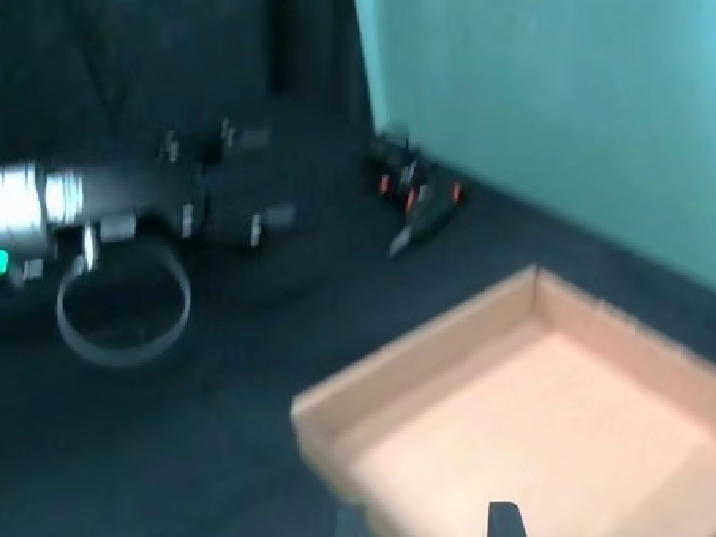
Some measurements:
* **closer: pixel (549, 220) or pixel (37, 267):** pixel (37, 267)
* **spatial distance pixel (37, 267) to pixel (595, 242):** 428 mm
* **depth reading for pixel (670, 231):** 799 mm
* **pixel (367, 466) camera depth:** 356 mm
